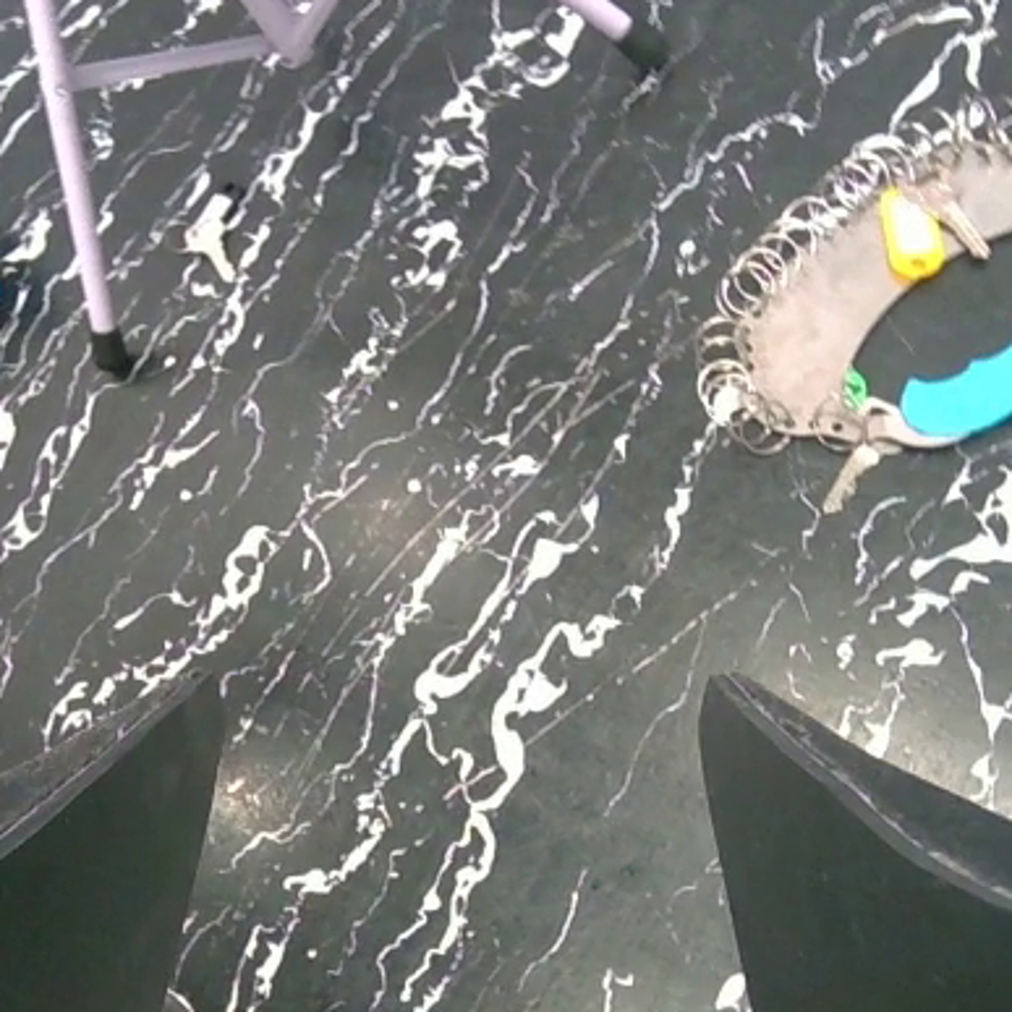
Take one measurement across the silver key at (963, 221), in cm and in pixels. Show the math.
Real size ≈ 4.1 cm
Endpoints: (921, 184), (988, 243)
Apparent size = √((988 − 921)² + (243 − 184)²) = 89 px
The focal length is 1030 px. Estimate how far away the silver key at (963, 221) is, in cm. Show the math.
Distance from the camera = focal length × real size / apparent size = 1030 × 4.1 / 89 = 47.4 cm
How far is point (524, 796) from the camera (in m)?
0.431
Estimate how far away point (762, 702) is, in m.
0.130
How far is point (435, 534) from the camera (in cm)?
49.0
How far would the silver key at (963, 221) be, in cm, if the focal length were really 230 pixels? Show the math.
Distance from the camera = focal length × real size / apparent size = 230 × 4.1 / 89 = 10.6 cm
